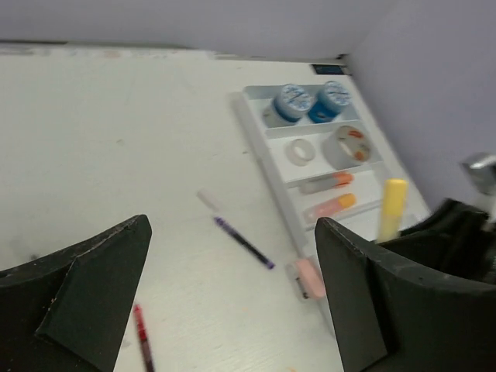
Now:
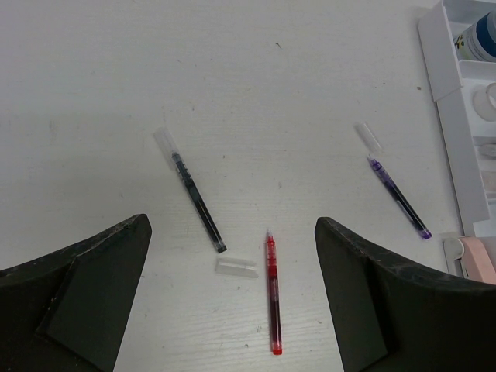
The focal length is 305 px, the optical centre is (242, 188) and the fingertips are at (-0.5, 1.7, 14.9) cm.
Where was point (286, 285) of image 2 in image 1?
[157, 343]
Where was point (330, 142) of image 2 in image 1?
[177, 211]
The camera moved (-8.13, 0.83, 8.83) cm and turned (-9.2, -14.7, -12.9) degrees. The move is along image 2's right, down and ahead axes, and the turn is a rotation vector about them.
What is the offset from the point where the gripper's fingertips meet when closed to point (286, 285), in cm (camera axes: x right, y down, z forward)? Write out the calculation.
Match in image 1: (157, 343)
Lens distortion: small
Corrected for the turn = (157, 343) rotated by (9.2, 14.7, 12.9) degrees = (216, 268)
Disparity in x = 216 - 286 = -70 px
Pixels from centre = 216 - 242 = -26 px
Depth = (focal length × move right - pixels from centre × move ahead) / disparity = (305 × (-8.13) - (-26) × 8.83) / (-70) = (-2479.65 - (-229.58)) / (-70) = -2250.07 / (-70) = 32.1 cm
Right of the camera = (x - centre x) × depth / focal length = (286 - 242) × 32.1 / 305 = 4.6 cm
Down from the camera = (y - centre y) × depth / focal length = (285 - 188) × 32.1 / 305 = 10.2 cm
From the fingertips = (right, down, depth) - fingertips = (4.6, 10.2, 32.1) - (-0.5, 1.7, 14.9) = (5.1, 8.5, 17.2) cm
Would the fingertips close on that exact spot? no
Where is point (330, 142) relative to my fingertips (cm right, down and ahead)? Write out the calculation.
Match in image 1: (177, 211)
Lens distortion: small
Corrected for the turn = (177, 211) rotated by (9.2, 14.7, 12.9) degrees = (258, 156)
Disparity in x = 258 - 330 = -72 px
Pixels from centre = 258 - 242 = 16 px
Depth = (focal length × move right - pixels from centre × move ahead) / disparity = (305 × (-8.13) - 16 × 8.83) / (-72) = (-2479.65 - 141.28) / (-72) = -2620.93 / (-72) = 36.4 cm
Right of the camera = (x - centre x) × depth / focal length = (330 - 242) × 36.4 / 305 = 10.5 cm
Down from the camera = (y - centre y) × depth / focal length = (142 - 188) × 36.4 / 305 = -5.5 cm
From the fingertips = (right, down, depth) - fingertips = (10.5, -5.5, 36.4) - (-0.5, 1.7, 14.9) = (11.0, -7.2, 21.5) cm
Would the fingertips close on that exact spot? no
